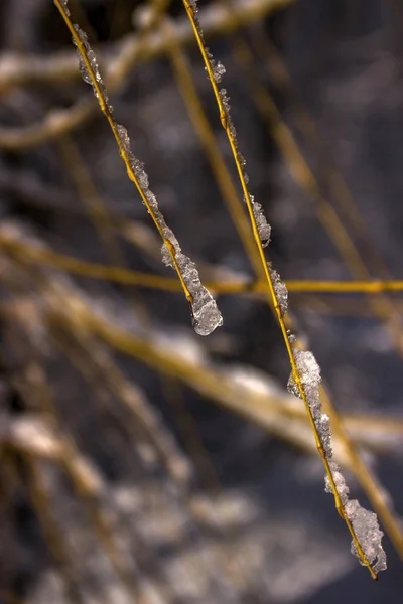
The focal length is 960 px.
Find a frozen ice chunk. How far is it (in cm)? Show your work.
Location: (360, 522)
Opposite edges: (329, 463), (384, 569)
Apparent size = √((384 - 329)² + (569 - 463)²) = 119 px
True size ≈ 4.1 cm
Depth = focal length · true size / apparent size = 960 · 4.1 / 119 = 33.1 cm
